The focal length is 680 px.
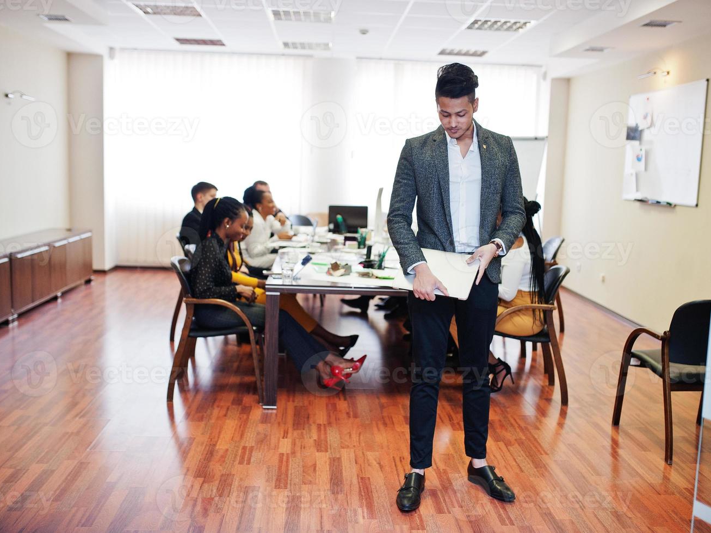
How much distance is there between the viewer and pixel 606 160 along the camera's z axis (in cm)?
726

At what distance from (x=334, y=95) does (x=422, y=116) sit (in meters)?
1.19

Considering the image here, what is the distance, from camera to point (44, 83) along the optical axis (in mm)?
7439

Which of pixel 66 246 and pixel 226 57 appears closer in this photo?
pixel 66 246

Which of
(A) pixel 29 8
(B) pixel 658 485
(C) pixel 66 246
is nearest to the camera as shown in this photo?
(B) pixel 658 485

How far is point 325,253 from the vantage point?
518 cm

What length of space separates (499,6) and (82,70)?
16.8ft

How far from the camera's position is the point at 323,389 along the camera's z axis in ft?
14.0

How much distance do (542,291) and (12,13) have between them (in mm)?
5029

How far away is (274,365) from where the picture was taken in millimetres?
3833

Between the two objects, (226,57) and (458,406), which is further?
(226,57)

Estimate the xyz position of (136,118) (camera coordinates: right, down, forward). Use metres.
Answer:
(-2.82, -1.90, 8.80)

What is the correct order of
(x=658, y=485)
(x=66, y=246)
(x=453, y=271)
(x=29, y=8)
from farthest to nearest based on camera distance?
(x=66, y=246) > (x=29, y=8) > (x=658, y=485) > (x=453, y=271)

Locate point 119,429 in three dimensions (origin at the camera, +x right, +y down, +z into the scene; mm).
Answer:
(-1221, 846, 3535)

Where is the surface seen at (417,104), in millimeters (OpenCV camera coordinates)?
(819, -2142, 8977)

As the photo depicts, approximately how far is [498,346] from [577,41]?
2.96 meters

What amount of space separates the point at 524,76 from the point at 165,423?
23.1 ft

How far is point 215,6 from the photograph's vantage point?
617 centimetres

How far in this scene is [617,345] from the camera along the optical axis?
5.65 m

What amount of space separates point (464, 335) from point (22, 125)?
233 inches

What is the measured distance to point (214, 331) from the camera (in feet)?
12.9

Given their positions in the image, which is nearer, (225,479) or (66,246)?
(225,479)

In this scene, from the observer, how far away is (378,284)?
3850mm
